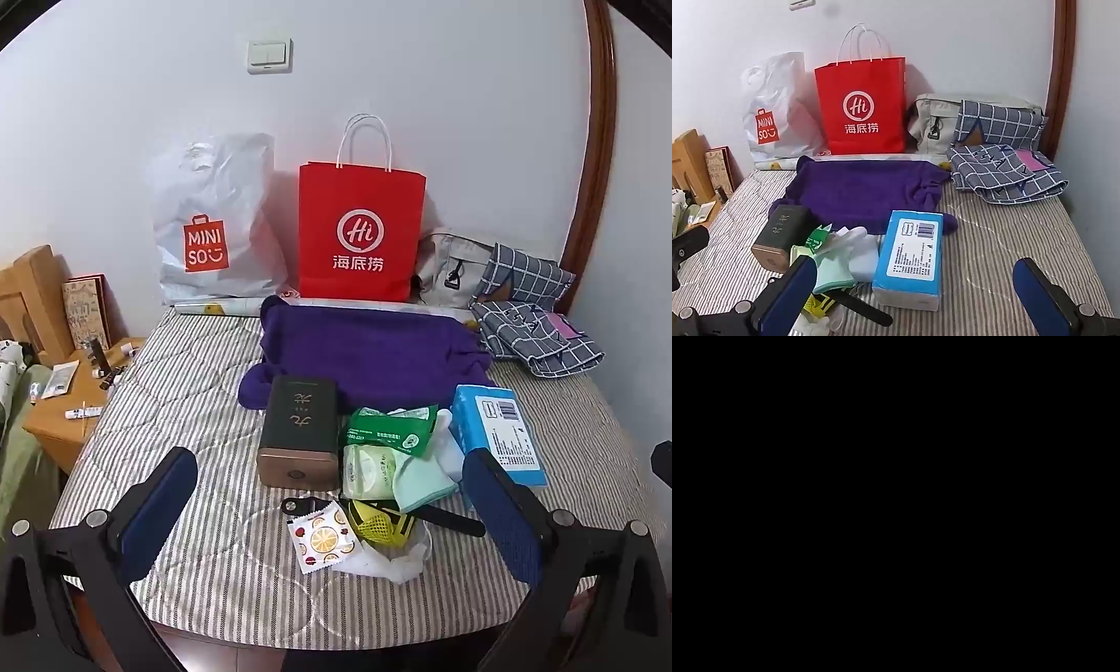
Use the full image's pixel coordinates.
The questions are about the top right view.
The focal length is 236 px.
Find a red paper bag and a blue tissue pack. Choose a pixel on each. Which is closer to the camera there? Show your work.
Red paper bag: at (864, 107), depth ≈ 58.7 cm
Blue tissue pack: at (911, 255), depth ≈ 33.0 cm
Depths: 33.0 < 58.7
Answer: blue tissue pack
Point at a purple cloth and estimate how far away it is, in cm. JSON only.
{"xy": [864, 192], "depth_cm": 54.2}
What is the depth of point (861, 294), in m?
0.340
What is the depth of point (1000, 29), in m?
0.547
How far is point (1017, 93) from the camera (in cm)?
66.8
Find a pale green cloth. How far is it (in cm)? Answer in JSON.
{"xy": [832, 272], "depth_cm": 30.4}
